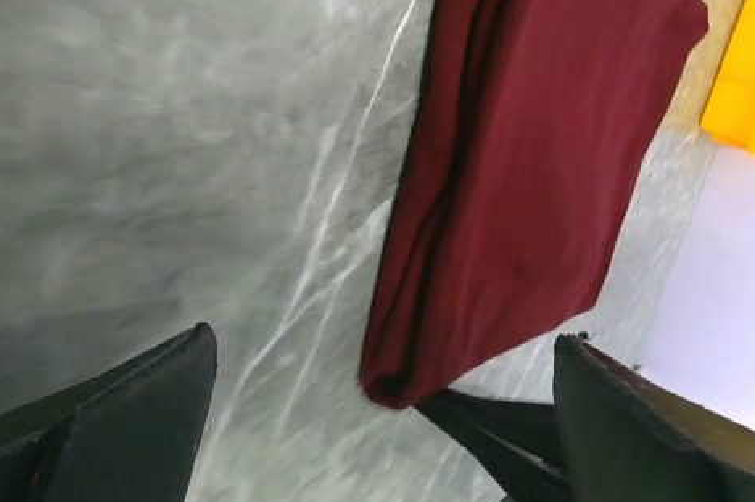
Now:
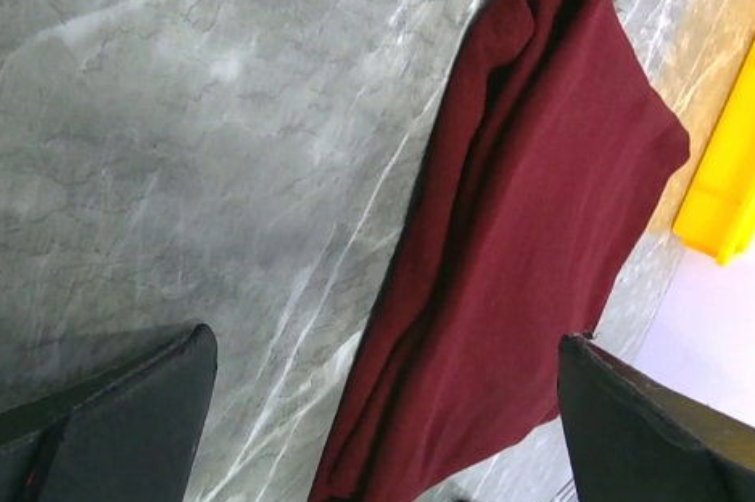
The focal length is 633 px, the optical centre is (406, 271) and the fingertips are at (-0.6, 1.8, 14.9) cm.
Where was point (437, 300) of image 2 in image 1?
[454, 179]
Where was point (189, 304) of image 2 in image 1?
[226, 152]
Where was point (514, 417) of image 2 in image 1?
[545, 301]
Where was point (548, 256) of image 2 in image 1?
[566, 129]
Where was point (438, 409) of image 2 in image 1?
[469, 289]
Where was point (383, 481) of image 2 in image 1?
[427, 360]
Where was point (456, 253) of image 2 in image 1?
[469, 130]
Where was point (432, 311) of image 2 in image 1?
[451, 190]
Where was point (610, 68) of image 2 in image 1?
out of view
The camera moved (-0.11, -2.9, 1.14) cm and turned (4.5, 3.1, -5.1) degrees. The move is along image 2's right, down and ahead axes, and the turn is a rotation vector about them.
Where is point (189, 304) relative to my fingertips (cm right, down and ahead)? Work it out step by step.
Same point in image 1: (226, 152)
Lens distortion: small
With the camera's turn undone = (226, 152) rotated by (-4.5, -3.1, 5.1) degrees = (200, 184)
Shift in y = 184 − 304 = -120 px
Pixels from centre = 184 − 271 = -87 px
Depth = (focal length × move down − pixels from centre × move ahead) ÷ shift = (633 × (-2.9) − (-87) × 1.14) ÷ (-120) = (-1835.7 − (-99.18)) ÷ (-120) = -1736.52 ÷ (-120) = 14.5 cm
Right of the camera = (x − centre x) × depth ÷ focal length = (189 − 406) × 14.5 ÷ 633 = -5.0 cm
Down from the camera = (y − centre y) × depth ÷ focal length = (304 − 271) × 14.5 ÷ 633 = 0.8 cm
From the fingertips = (right, down, depth) − fingertips = (-5.0, 0.8, 14.5) − (-0.6, 1.8, 14.9) = (-4.4, -1.0, -0.4) cm
If I closed now, would that point be between the fingertips? maybe
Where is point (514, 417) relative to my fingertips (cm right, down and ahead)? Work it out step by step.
Same point in image 1: (545, 301)
Lens distortion: small
With the camera's turn undone = (545, 301) rotated by (-4.5, -3.1, 5.1) degrees = (505, 361)
Shift in y = 361 − 417 = -56 px
Pixels from centre = 361 − 271 = 90 px
Depth = (focal length × move down − pixels from centre × move ahead) ÷ shift = (633 × (-2.9) − 90 × 1.14) ÷ (-56) = (-1835.7 − 102.6) ÷ (-56) = -1938.3 ÷ (-56) = 34.6 cm
Right of the camera = (x − centre x) × depth ÷ focal length = (514 − 406) × 34.6 ÷ 633 = 5.9 cm
Down from the camera = (y − centre y) × depth ÷ focal length = (417 − 271) × 34.6 ÷ 633 = 8.0 cm
From the fingertips = (right, down, depth) − fingertips = (5.9, 8.0, 34.6) − (-0.6, 1.8, 14.9) = (6.5, 6.2, 19.7) cm
If I closed now, would that point be between the fingertips? no
